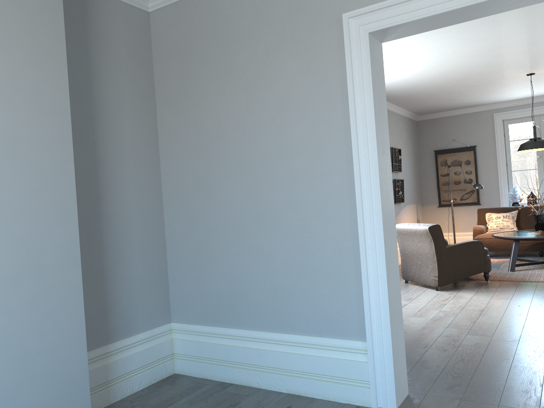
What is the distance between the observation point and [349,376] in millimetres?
2678

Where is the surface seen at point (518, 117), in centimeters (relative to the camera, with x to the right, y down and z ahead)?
(451, -152, 863)

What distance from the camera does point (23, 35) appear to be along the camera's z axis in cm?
236

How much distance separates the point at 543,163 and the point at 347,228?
731 cm

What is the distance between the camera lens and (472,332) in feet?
12.6

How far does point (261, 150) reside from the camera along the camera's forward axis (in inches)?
118

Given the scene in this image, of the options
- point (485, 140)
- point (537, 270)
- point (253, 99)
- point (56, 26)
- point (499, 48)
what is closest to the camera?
point (56, 26)

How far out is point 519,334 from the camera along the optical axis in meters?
3.72

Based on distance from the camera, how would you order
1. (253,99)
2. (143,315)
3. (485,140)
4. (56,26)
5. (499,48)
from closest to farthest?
(56,26) → (253,99) → (143,315) → (499,48) → (485,140)

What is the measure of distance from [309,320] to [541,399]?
1324 millimetres

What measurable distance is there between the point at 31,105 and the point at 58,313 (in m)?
1.06

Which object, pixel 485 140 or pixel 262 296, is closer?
pixel 262 296

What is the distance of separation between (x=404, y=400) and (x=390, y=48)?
3670 mm

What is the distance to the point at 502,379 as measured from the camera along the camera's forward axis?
287 cm

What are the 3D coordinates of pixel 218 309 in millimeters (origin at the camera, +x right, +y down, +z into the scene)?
(-366, 744, 3229)

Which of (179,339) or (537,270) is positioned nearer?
(179,339)

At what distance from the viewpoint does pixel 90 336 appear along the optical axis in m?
2.89

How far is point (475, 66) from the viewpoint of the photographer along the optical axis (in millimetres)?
6032

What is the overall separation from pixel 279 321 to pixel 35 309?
1389 mm

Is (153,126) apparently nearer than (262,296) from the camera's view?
No

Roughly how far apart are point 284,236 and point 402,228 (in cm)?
352

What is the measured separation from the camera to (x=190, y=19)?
328cm

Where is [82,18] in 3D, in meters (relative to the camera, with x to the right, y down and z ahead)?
(-1.21, -1.16, 2.99)
